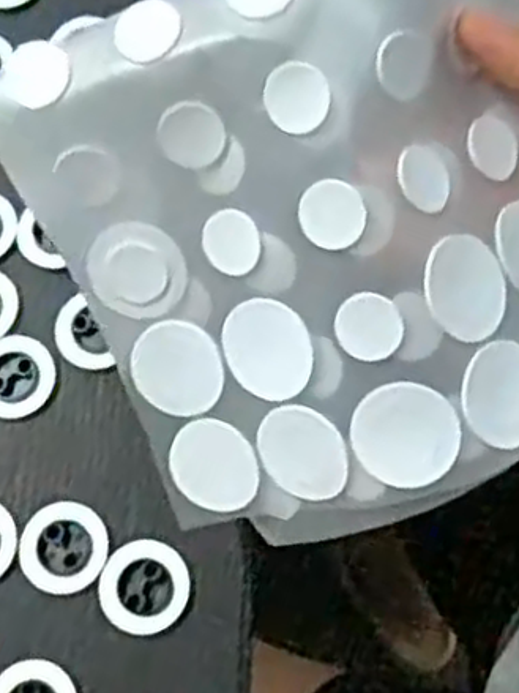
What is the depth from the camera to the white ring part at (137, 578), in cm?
33.0
